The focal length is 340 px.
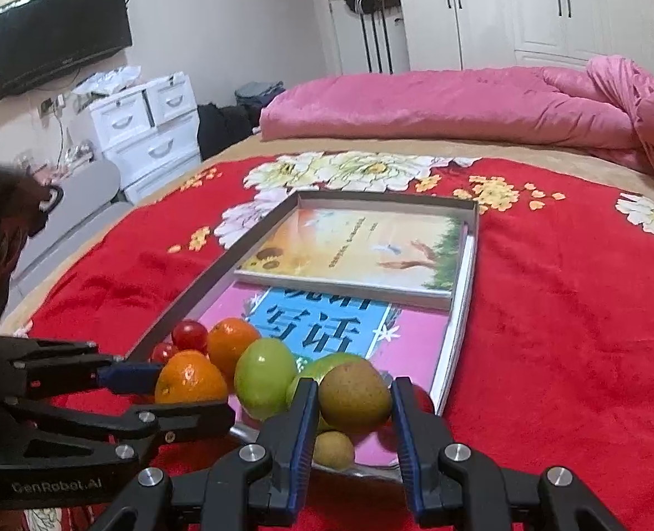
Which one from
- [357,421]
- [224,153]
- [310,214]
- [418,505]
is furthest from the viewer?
[224,153]

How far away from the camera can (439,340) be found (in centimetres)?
22.9

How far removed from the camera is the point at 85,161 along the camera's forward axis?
1134mm

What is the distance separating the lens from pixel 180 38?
166.8cm

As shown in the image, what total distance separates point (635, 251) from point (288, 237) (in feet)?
1.227

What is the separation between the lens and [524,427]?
0.509ft

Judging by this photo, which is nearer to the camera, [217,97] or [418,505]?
[418,505]

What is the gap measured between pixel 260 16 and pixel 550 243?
2.873 meters

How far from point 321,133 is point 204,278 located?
0.586 meters

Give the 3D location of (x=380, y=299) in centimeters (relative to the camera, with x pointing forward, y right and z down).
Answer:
(27.3, 4.3, 2.7)

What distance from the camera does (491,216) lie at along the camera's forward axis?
0.346m

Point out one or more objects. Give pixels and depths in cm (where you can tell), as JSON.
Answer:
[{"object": "TV", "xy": [58, 34]}, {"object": "brown fruit", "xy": [355, 403], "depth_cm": 10.4}]

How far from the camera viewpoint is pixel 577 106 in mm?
508

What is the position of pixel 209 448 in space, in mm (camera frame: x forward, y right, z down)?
(189, -79, 116)

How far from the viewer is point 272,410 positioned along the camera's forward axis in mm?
180

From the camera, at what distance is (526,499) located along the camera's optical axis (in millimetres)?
54

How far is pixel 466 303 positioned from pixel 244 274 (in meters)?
0.206
